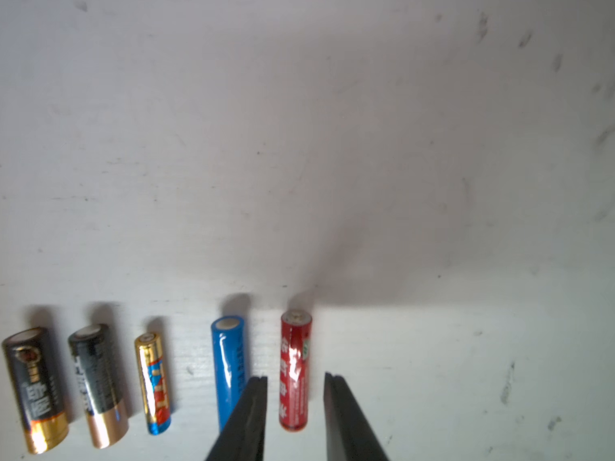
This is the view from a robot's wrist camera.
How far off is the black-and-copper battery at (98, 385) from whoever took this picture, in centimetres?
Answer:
Its depth is about 11.2 centimetres.
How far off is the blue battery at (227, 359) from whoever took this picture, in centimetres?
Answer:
Its depth is about 10.9 centimetres.
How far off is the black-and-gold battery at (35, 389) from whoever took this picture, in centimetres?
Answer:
Its depth is about 11.1 centimetres.
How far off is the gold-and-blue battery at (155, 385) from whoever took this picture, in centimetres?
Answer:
Its depth is about 11.6 centimetres.
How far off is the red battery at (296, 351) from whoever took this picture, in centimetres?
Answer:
Its depth is about 11.0 centimetres.
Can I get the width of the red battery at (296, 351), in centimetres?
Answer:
The red battery at (296, 351): about 1.3 centimetres.
